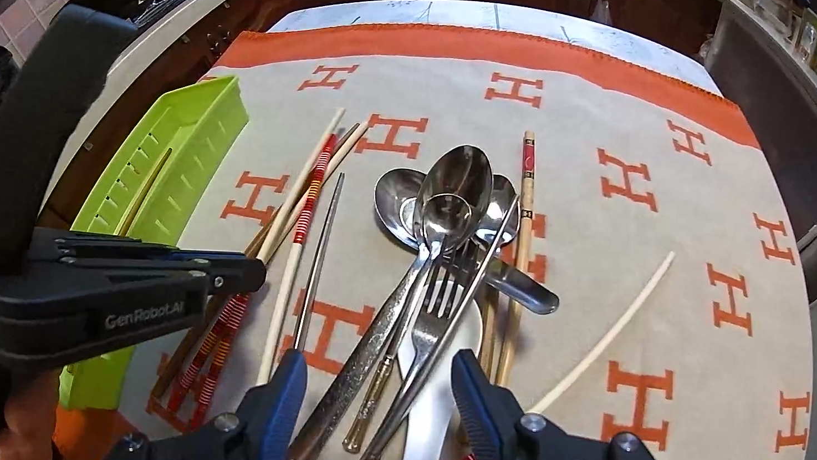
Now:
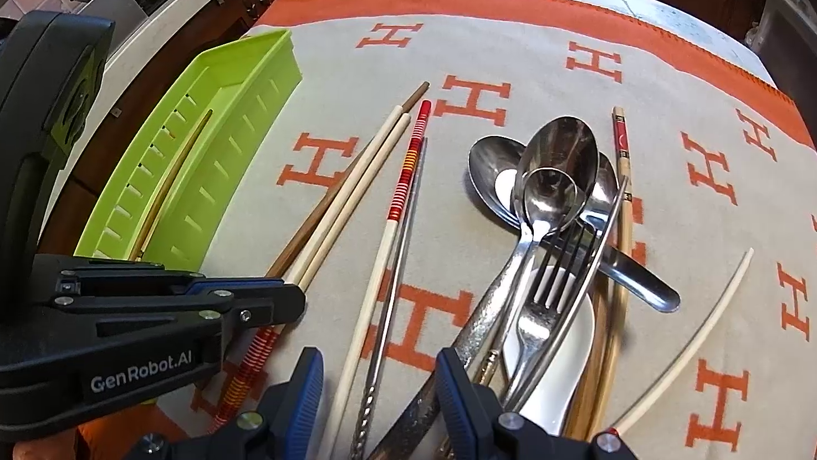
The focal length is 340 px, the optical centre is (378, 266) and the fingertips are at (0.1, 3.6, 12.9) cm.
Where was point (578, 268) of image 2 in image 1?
[467, 281]
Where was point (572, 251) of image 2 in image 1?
[468, 266]
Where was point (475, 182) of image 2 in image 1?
[379, 211]
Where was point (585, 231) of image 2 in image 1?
[479, 247]
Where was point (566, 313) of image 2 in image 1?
[451, 321]
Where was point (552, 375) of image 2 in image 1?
[441, 376]
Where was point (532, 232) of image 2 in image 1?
[429, 252]
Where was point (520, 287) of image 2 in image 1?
[413, 300]
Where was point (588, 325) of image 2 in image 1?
[477, 331]
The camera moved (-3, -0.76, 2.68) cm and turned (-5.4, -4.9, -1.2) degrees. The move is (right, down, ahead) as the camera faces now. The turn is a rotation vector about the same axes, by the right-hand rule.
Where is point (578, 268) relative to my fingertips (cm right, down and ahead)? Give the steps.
Same point in image 1: (467, 281)
Lens distortion: too large to triangulate
Depth by eye ≈ 12.9 cm
Right of the camera ≈ 8.7 cm
Down from the camera ≈ 0.1 cm
From the fingertips = (right, down, depth) - fingertips = (8.7, 0.1, 12.9) - (0.1, 3.6, 12.9) = (8.6, -3.5, 0.0) cm
If I closed now, would that point be between the fingertips? no
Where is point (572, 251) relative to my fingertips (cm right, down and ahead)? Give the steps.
Same point in image 1: (468, 266)
Lens distortion: too large to triangulate
Depth by eye ≈ 13.3 cm
Right of the camera ≈ 8.6 cm
Down from the camera ≈ -0.7 cm
From the fingertips = (right, down, depth) - fingertips = (8.6, -0.7, 13.3) - (0.1, 3.6, 12.9) = (8.5, -4.3, 0.4) cm
If I closed now, would that point be between the fingertips? no
